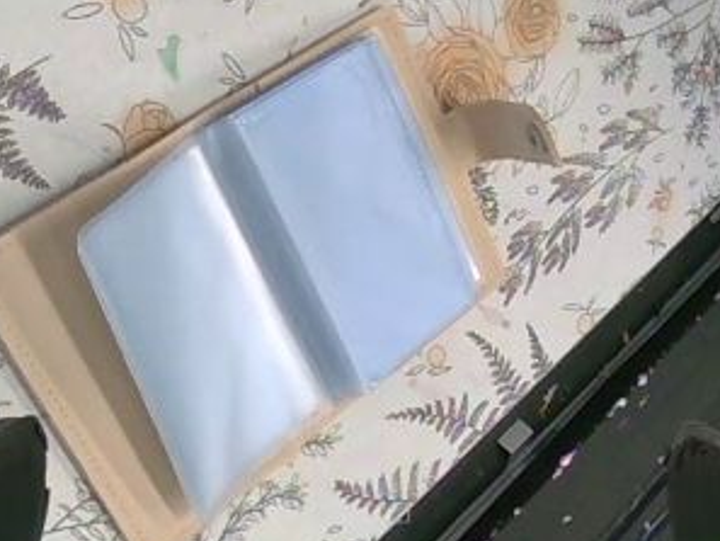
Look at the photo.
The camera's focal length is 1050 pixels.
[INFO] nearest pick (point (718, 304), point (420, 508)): point (420, 508)
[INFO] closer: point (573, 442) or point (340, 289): point (340, 289)
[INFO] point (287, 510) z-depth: 32.7 cm
